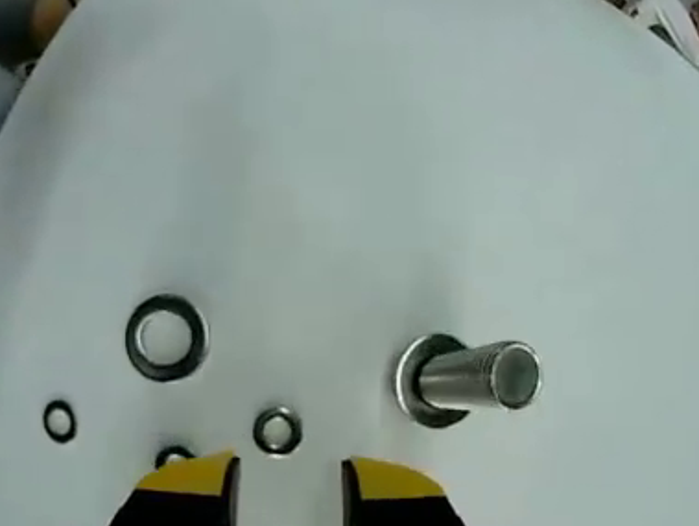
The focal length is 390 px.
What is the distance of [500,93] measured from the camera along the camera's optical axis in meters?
0.212

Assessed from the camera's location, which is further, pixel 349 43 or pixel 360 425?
pixel 349 43

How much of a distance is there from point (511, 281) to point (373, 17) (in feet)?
0.586

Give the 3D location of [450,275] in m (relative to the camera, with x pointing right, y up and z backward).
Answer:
(0.045, -0.005, -0.167)

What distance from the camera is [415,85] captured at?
7.88 inches

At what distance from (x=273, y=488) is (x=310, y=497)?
0.049 ft

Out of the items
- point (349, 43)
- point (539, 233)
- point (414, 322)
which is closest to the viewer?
point (414, 322)

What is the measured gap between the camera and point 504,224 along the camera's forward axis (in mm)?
181

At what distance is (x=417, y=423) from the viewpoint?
146 mm

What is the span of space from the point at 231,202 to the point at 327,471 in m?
0.118

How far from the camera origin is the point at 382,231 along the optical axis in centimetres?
16.8

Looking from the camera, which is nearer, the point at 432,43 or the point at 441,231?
the point at 441,231

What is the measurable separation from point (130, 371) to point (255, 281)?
63 mm

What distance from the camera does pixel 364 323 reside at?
0.507 ft

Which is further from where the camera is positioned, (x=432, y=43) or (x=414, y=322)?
(x=432, y=43)

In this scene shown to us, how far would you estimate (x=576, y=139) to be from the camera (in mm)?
214

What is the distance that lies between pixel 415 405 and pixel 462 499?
0.173ft

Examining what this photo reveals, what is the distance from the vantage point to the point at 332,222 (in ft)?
0.543

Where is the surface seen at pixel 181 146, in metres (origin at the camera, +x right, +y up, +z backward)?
(-0.077, 0.056, -0.166)

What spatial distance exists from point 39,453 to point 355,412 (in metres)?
0.137

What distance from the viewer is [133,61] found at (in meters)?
0.180

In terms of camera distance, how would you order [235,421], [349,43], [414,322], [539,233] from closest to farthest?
[235,421]
[414,322]
[539,233]
[349,43]

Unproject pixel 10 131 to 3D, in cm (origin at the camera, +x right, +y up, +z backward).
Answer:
(-19.1, 8.3, -15.5)
